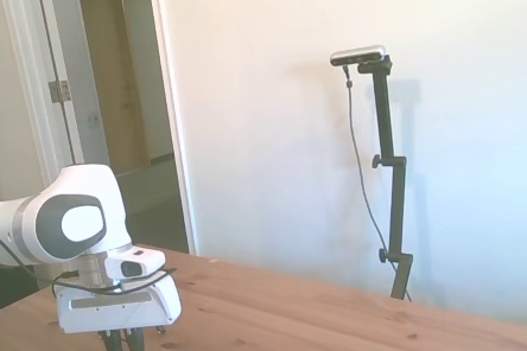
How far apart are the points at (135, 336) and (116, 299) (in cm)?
6.4
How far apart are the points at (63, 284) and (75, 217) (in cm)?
18.4
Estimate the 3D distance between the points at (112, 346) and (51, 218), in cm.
25.0
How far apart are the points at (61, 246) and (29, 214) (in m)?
0.058
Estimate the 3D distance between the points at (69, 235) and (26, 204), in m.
0.074
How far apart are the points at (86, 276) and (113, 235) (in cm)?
7.3
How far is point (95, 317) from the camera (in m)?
0.717
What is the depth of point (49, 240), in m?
0.588
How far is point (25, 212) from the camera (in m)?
0.604
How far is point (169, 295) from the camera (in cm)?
67.6
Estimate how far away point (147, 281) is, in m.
0.673
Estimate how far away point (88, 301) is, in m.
0.721
